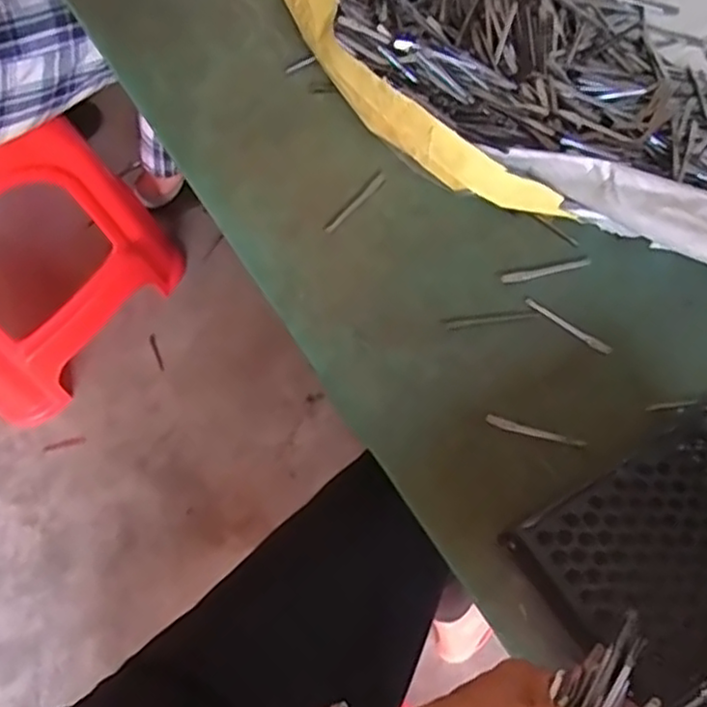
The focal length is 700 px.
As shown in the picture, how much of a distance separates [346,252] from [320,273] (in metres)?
0.03

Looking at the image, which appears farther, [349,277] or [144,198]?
[144,198]

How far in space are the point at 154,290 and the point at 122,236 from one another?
0.422 ft

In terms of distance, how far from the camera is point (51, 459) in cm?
110.6

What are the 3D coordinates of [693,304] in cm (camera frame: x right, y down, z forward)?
(24.5, -3.5, 50.0)

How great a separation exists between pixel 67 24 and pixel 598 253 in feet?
1.92

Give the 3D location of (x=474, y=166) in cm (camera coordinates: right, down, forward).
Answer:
(9.0, -13.9, 51.7)

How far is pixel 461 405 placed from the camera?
18.53 inches

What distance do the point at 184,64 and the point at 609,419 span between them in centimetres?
45.3

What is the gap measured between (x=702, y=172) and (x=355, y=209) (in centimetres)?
26.0

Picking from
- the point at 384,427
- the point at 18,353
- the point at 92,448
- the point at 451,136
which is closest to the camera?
the point at 384,427

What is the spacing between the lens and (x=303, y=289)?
0.51m

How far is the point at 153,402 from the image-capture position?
1.14 metres

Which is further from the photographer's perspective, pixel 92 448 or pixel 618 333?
pixel 92 448

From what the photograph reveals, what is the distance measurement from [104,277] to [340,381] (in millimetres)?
685

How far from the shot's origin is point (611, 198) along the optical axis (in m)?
0.48

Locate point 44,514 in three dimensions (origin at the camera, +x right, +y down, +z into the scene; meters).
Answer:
(-0.472, 0.246, 1.065)

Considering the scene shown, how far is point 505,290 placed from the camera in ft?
1.67

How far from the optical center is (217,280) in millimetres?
1195

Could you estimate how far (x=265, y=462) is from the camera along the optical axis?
3.528 ft

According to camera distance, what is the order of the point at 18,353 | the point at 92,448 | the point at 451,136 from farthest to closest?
the point at 92,448
the point at 18,353
the point at 451,136

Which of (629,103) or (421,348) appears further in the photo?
(629,103)

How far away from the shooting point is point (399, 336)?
49.5 cm
